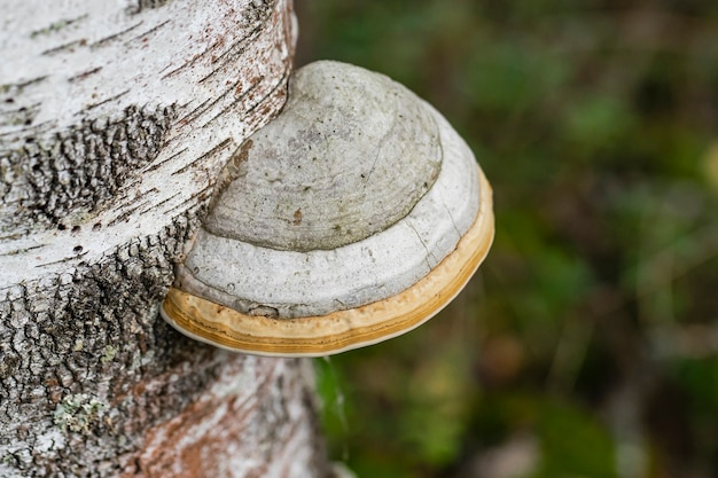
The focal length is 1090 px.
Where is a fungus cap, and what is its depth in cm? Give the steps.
Location: (335, 222)
Edge pixels: (188, 335), (452, 131)
Size in the image = √((452 − 188)² + (335 − 131)²) = 334 px
Real size ≈ 13.5 cm
Depth = focal length × real size ÷ size in the image = 1090 × 13.5 ÷ 334 = 44.1 cm
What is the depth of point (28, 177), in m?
0.381
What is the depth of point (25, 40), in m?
0.359
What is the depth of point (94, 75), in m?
0.376
